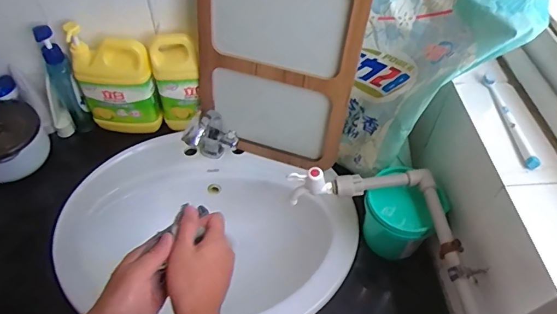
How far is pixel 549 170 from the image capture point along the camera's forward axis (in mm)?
561

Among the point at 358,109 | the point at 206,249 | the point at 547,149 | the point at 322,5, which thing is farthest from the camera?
the point at 358,109

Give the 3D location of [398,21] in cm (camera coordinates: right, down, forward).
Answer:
(20.2, -22.8, 70.8)

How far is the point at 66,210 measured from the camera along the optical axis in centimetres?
81.6

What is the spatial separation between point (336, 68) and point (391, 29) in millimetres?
115

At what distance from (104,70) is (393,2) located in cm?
56.2

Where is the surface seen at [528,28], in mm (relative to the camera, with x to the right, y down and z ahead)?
(343, -176, 578)

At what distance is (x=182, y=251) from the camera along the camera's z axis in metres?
0.459

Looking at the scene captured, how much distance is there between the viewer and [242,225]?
90.6 cm

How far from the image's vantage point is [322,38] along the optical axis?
2.285ft

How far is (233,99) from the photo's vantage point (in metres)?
0.858

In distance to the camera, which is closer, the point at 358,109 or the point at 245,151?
the point at 358,109

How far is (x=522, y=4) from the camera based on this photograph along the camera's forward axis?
0.584 m

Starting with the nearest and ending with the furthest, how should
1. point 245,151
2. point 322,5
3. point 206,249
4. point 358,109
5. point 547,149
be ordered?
1. point 206,249
2. point 547,149
3. point 322,5
4. point 358,109
5. point 245,151

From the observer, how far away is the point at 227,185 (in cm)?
89.5

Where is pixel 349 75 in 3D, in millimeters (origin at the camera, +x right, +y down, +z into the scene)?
(122, -140, 725)

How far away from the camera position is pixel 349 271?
752mm

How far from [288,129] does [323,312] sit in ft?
1.163

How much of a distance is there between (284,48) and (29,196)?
2.020 feet

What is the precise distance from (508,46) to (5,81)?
0.942 meters

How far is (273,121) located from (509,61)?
0.434 m

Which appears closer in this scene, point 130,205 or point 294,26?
point 294,26

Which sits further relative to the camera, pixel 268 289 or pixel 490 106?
pixel 268 289
